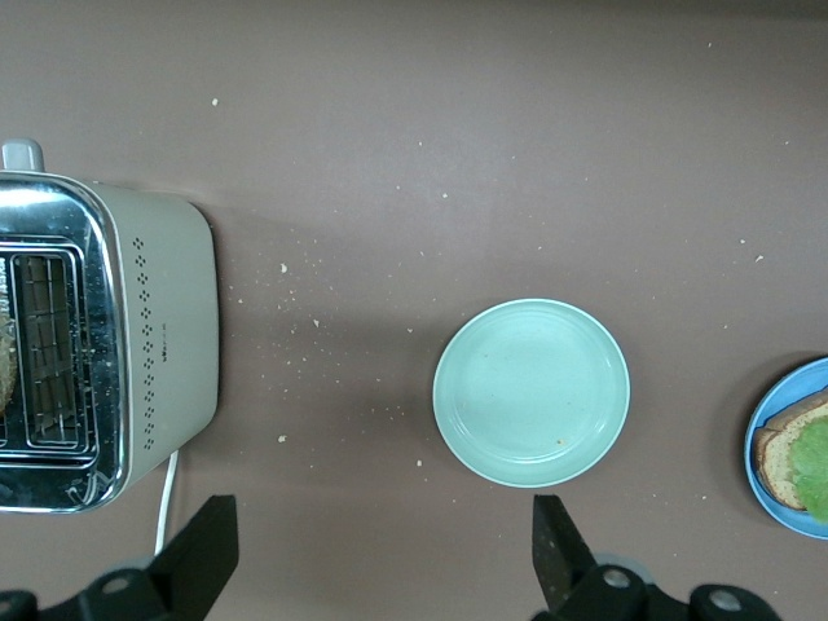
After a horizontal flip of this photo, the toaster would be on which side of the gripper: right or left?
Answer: right
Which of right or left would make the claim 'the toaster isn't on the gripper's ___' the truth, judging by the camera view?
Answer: right
